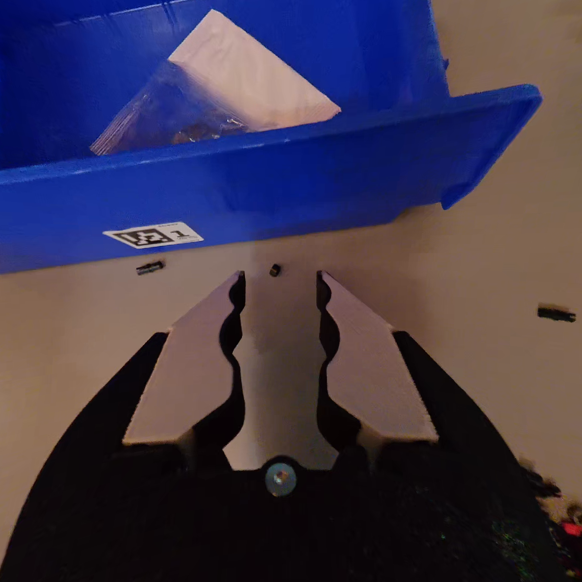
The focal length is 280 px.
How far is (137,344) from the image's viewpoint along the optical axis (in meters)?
0.168

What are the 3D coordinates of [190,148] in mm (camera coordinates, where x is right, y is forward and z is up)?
(-27, 75, 38)

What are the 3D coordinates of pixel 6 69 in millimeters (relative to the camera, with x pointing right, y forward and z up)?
(-210, 205, 163)

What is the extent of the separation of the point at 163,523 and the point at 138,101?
0.775 ft

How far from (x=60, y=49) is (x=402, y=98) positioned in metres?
0.246

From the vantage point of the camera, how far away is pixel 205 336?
90mm

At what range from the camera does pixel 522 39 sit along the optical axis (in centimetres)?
18.8

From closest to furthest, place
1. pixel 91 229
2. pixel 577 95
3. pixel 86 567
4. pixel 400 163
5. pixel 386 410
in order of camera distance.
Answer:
pixel 86 567 < pixel 386 410 < pixel 400 163 < pixel 91 229 < pixel 577 95

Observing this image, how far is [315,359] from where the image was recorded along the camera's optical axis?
0.529 ft

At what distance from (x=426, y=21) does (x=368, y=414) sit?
17.2 centimetres

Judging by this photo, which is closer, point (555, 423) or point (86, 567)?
point (86, 567)

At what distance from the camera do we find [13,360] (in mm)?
170

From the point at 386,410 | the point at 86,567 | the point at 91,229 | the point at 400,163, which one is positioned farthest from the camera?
the point at 91,229

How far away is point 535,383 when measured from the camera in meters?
0.152

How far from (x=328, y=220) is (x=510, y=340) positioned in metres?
0.122

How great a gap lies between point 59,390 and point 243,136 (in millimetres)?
190

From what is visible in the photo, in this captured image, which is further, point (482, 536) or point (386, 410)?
point (386, 410)

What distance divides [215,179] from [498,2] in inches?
9.61

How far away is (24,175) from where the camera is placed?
0.074 metres

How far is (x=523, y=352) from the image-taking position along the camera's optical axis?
0.510ft

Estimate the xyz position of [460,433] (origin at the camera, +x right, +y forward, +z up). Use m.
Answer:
(0.039, 0.064, -0.033)

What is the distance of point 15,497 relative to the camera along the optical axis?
0.155m

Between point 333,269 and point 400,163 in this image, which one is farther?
point 333,269
